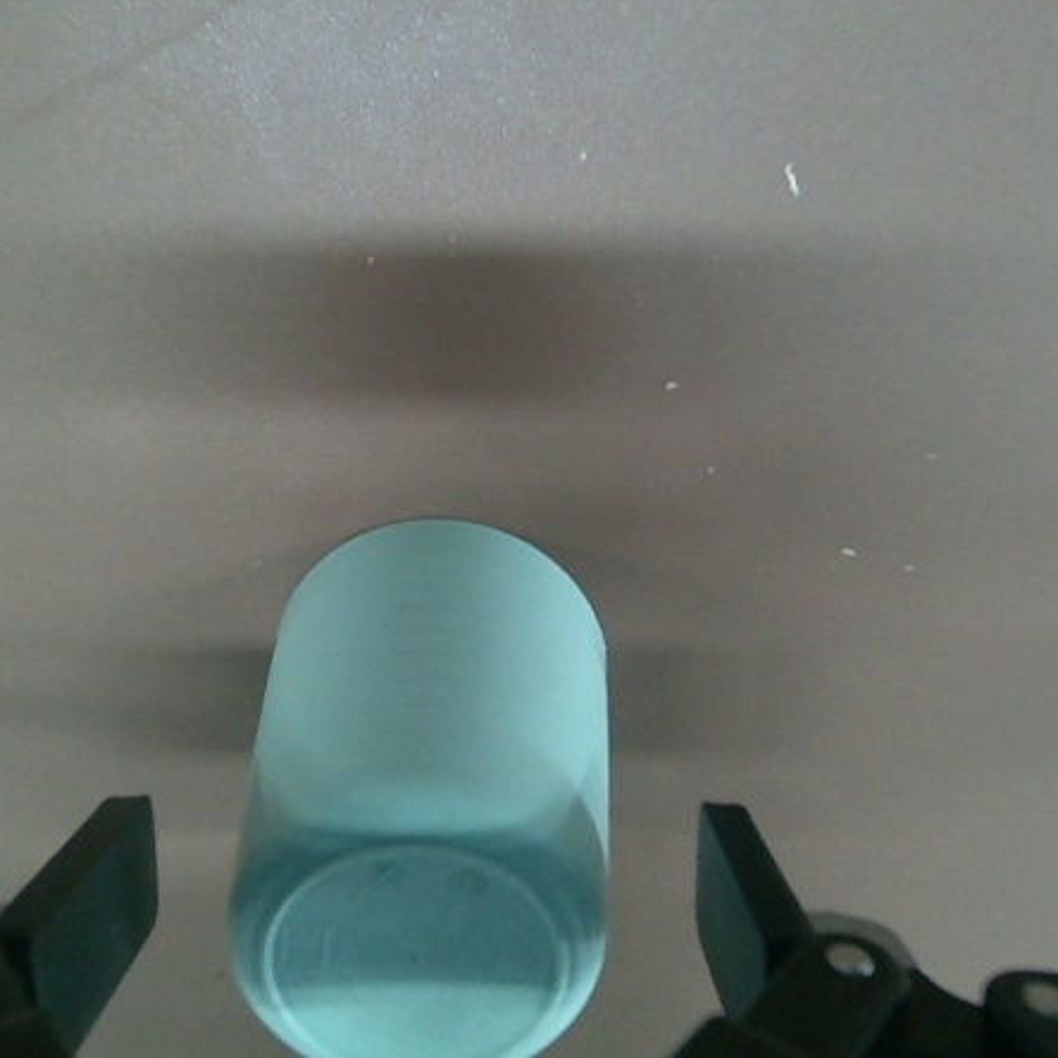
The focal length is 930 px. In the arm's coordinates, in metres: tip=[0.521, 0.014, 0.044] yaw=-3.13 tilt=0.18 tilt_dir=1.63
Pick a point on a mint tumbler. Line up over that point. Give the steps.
Mint tumbler: at (420, 897)
Going straight down, the gripper lands at: (436, 825)
Gap right in the picture ≈ 0.000 m
Gap up in the picture ≈ 0.016 m, after correcting for the viewing angle (in raw pixels, the point is below the landing spot)
Picture right, in the arm's axes = (cos(yaw), sin(yaw)) = (cos(-3.13), sin(-3.13)) = (-1.000, -0.012)
Picture up, in the arm's axes = (-sin(yaw), cos(yaw)) = (0.012, -1.000)
Move = gap right × picture right + gap up × picture up = 0.000 × (-1.000, -0.012) + 0.016 × (0.012, -1.000) = (0.000, -0.016) m
Goal = tip + move = (0.521, 0.014) + (0.000, -0.016) = (0.521, -0.002) m
Distance to move = √(0.000² + (-0.016)²) = 0.016 m
Lined up to begin with (within 0.02 m)? 0.016 < 0.02, so yes
